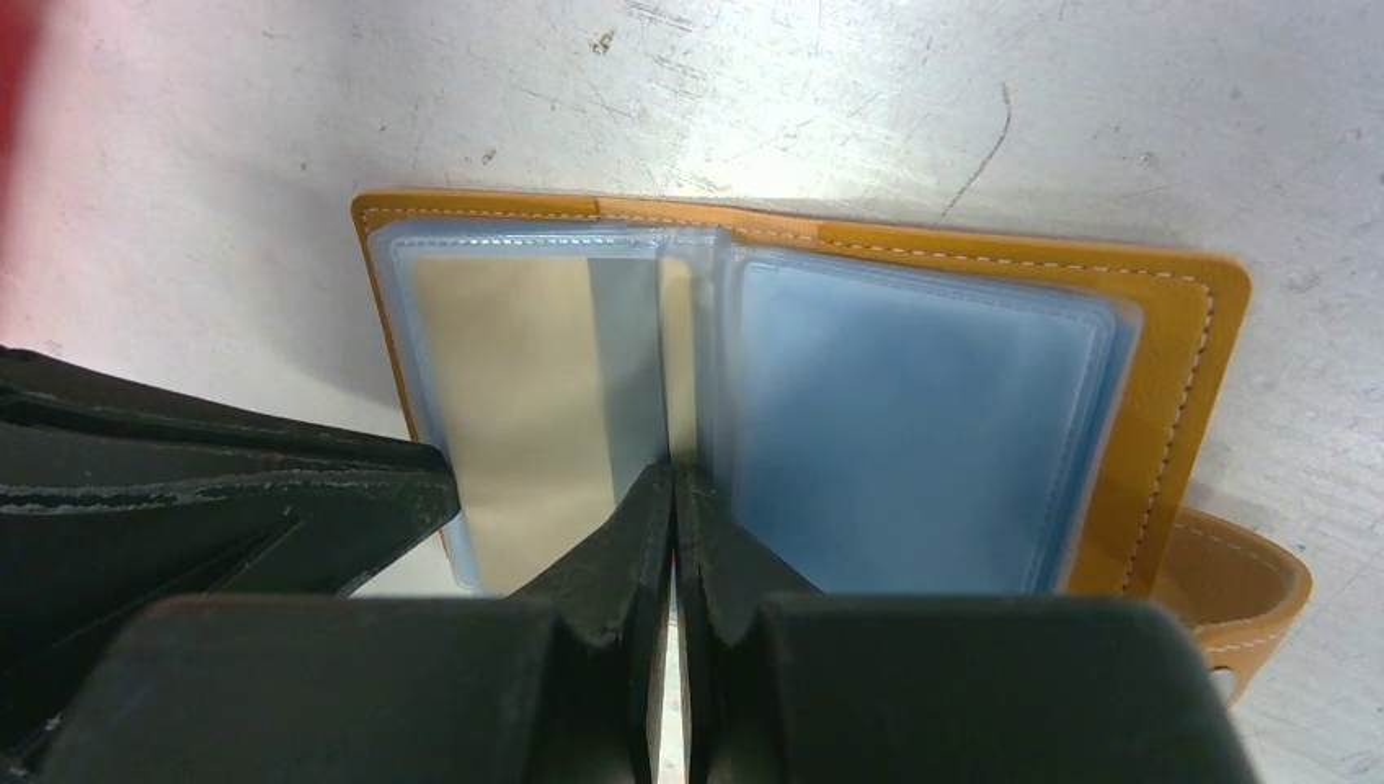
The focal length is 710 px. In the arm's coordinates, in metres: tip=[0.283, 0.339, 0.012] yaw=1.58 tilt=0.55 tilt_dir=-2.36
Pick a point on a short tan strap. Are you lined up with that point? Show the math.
Short tan strap: pixel (1233, 583)
Going straight down, the gripper lands at: (684, 462)
Gap right in the image ≈ 0.097 m
Gap up in the image ≈ 0.010 m (measured in the arm's xy plane; from this camera angle, the point appears below the landing spot)
Image right, in the arm's axes = (cos(yaw), sin(yaw)) = (cos(1.58), sin(1.58)) = (-0.009, 1.000)
Image up, in the arm's axes = (-sin(yaw), cos(yaw)) = (-1.000, -0.009)
Move = gap right × image right + gap up × image up = 0.097 × (-0.009, 1.000) + 0.010 × (-1.000, -0.009) = (-0.011, 0.097) m
Goal = tip + move = (0.283, 0.339) + (-0.011, 0.097) = (0.272, 0.436) m
Distance to move = √((-0.011)² + 0.097²) = 0.098 m
Lined up (within 0.02 m)? 0.098 ≥ 0.02, so no
